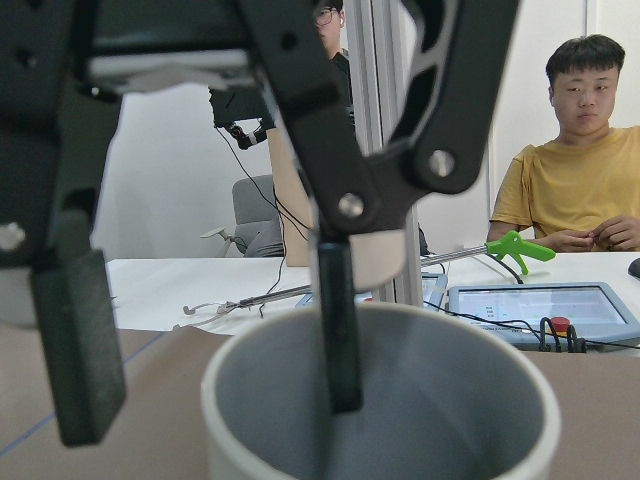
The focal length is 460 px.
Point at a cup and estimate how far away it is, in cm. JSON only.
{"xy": [458, 405], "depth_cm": 14.0}
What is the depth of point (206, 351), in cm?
68.0
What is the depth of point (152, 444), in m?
0.49
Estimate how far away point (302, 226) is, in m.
1.30
